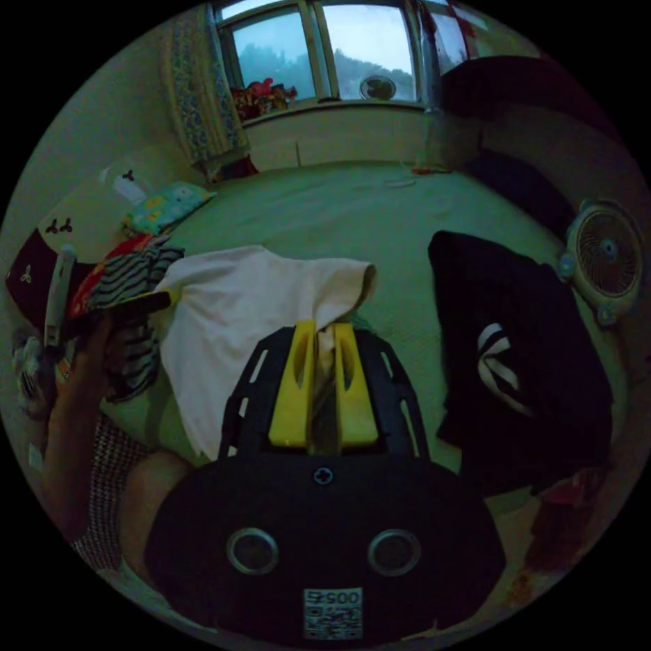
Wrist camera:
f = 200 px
1. Tell me the distance between the surface at x=368, y=195 and the surface at x=253, y=238. I need it in cm.
40.6cm
2. What depth would a depth sensor at the camera report for the surface at x=231, y=172 (cm)?
118.5cm
3. How much is the distance from the surface at x=463, y=354 to the surface at x=479, y=274 (cm)?
10.2cm
4. Say the depth of the surface at x=368, y=195. I need it in cm.
56.8cm
5. Depth estimate for the surface at x=479, y=274, please. I need it in cm.
18.9cm
6. Please report the distance between the lens and the surface at x=474, y=347. I need it in cm.
17.3cm
7. The surface at x=253, y=238 is less than 100cm from camera, true?
Yes
8. Along the viewing direction, how far away is the surface at x=440, y=224 (cm)?
40.3cm
